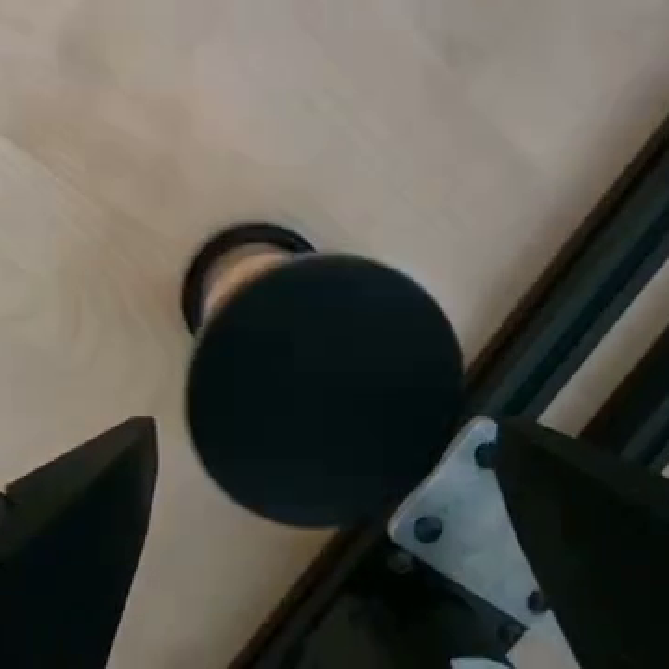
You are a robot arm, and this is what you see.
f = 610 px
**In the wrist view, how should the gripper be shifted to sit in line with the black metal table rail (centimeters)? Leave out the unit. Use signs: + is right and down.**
(10.4, -1.8)

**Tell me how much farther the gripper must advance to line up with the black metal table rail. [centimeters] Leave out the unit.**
8.9

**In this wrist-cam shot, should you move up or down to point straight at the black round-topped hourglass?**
up

